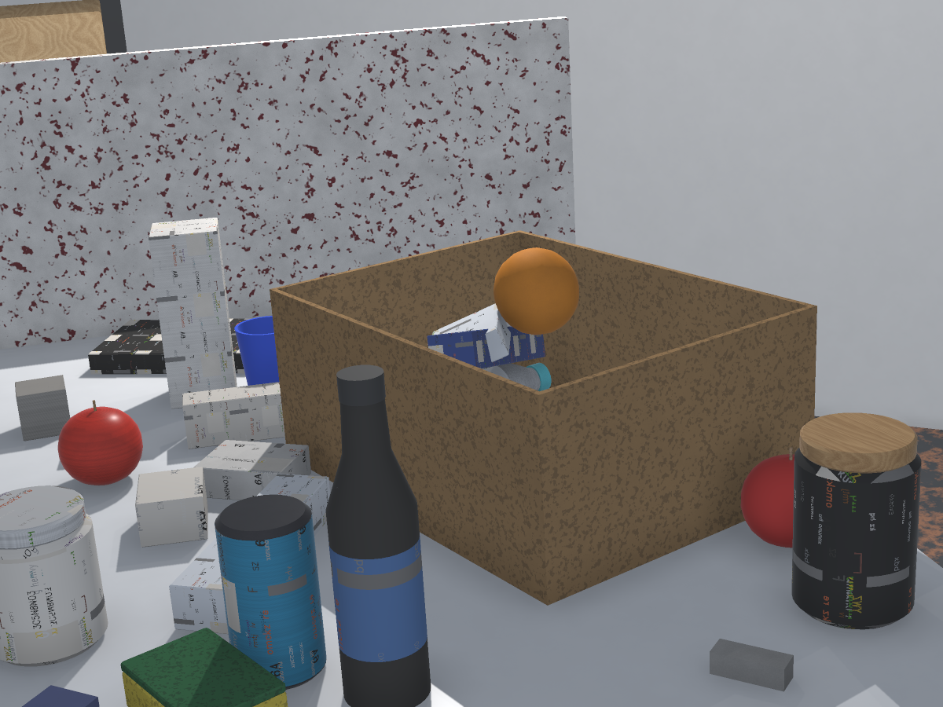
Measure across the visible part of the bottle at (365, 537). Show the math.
Physical size: about 5.8 cm
Endpoints: (328, 540), (419, 533)
Size in pixels = sqrt((419 - 328)^2 + (540 - 533)^2) = 91 px
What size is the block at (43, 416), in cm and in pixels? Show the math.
Physical size: about 6.2 cm
Endpoints: (38, 379), (47, 437)
Size in pixels = sqrt((47 - 38)^2 + (437 - 379)^2) = 59 px
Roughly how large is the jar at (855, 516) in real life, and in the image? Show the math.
Physical size: about 15.4 cm
Endpoints: (850, 628), (860, 413)
Size in pixels = sqrt((860 - 850)^2 + (628 - 413)^2) = 215 px
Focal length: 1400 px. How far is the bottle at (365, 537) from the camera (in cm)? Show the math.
Depth = focal length * physical size / size in pixels = 1400 * 5.8 / 91 = 89.2 cm
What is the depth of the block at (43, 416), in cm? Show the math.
Depth = focal length * physical size / size in pixels = 1400 * 6.2 / 59 = 147.1 cm
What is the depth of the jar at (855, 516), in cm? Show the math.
Depth = focal length * physical size / size in pixels = 1400 * 15.4 / 215 = 100.3 cm
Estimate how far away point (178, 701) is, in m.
0.893
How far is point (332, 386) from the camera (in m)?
1.253
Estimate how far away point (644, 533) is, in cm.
110.2
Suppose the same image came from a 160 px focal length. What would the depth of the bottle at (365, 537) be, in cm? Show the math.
Depth = focal length * physical size / size in pixels = 160 * 5.8 / 91 = 10.2 cm
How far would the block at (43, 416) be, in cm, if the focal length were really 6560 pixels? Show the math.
Depth = focal length * physical size / size in pixels = 6560 * 6.2 / 59 = 689.4 cm
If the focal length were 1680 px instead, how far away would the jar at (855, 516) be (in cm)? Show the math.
Depth = focal length * physical size / size in pixels = 1680 * 15.4 / 215 = 120.3 cm
